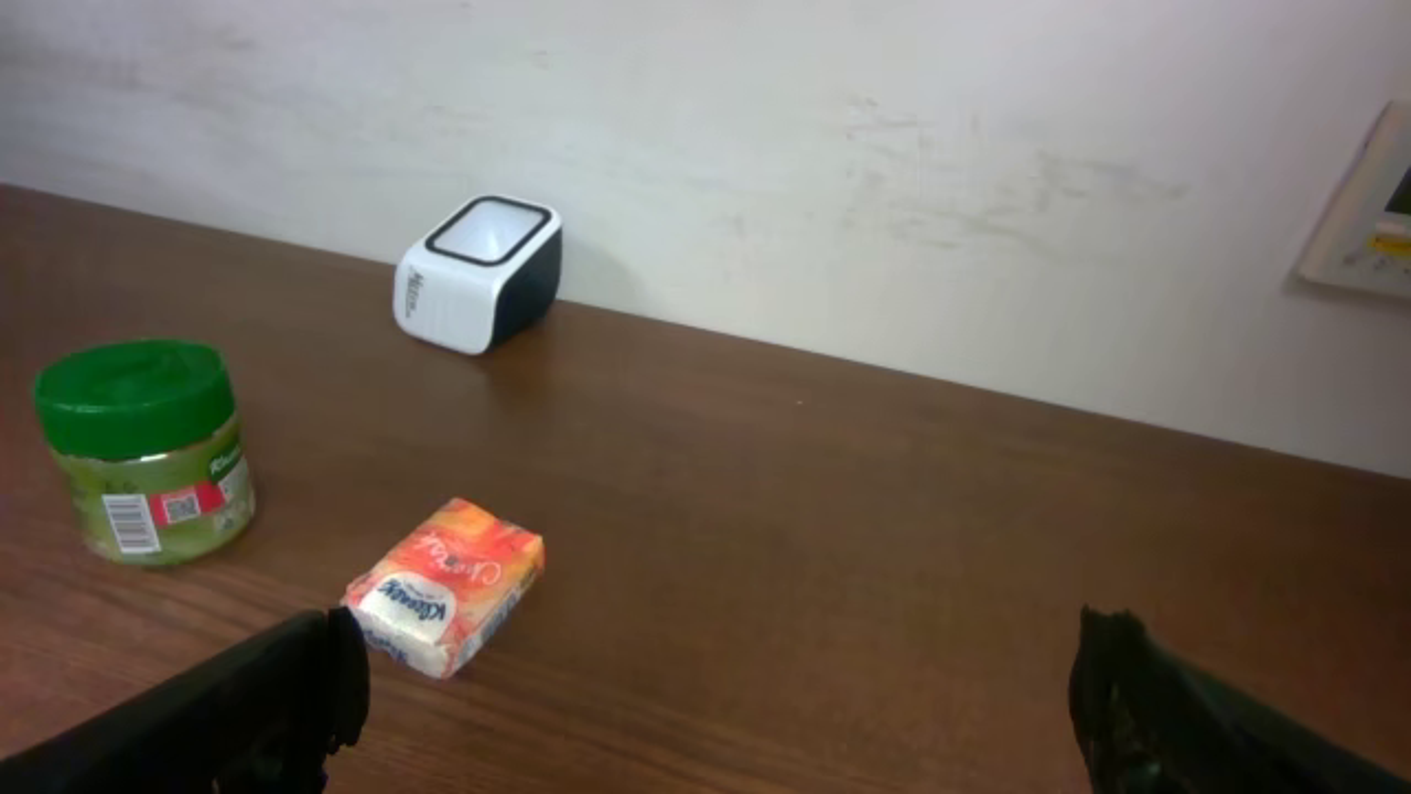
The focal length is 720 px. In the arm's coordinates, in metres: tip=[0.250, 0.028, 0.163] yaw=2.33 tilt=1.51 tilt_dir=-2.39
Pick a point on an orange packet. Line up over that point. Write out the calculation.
Orange packet: pixel (433, 598)
Going straight down, the gripper lands: below the picture
Gap right in the picture ~ -0.092 m
Gap up in the picture ~ 0.151 m
Picture right, in the arm's axes = (cos(yaw), sin(yaw)) = (cos(2.33), sin(2.33)) = (-0.688, 0.725)
Picture up, in the arm's axes = (-sin(yaw), cos(yaw)) = (-0.725, -0.688)
Move = gap right * picture right + gap up * picture up = -0.092 * (-0.688, 0.725) + 0.151 * (-0.725, -0.688) = (-0.046, -0.171) m
New position = tip + move = (0.250, 0.028) + (-0.046, -0.171) = (0.204, -0.143) m
Length of the move = sqrt((-0.046)**2 + (-0.171)**2) = 0.177 m
Lined up before the move (within 0.02 m)? 0.177 >= 0.02, so no
